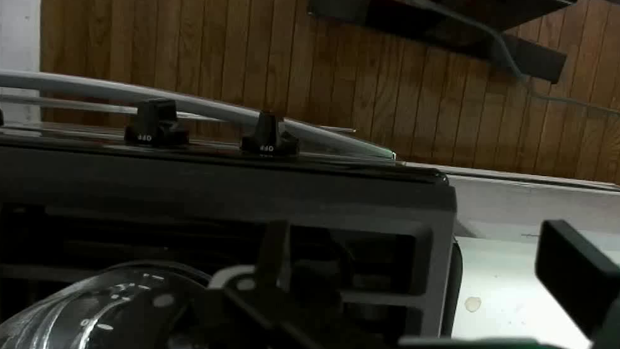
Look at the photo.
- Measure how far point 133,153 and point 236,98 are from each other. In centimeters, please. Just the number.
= 100.9
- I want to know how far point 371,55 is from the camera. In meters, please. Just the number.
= 1.267
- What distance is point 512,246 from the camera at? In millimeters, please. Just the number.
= 352
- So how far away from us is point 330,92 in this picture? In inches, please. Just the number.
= 50.5
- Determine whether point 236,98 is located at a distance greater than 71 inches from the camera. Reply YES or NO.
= NO.
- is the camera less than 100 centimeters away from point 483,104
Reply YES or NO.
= NO.
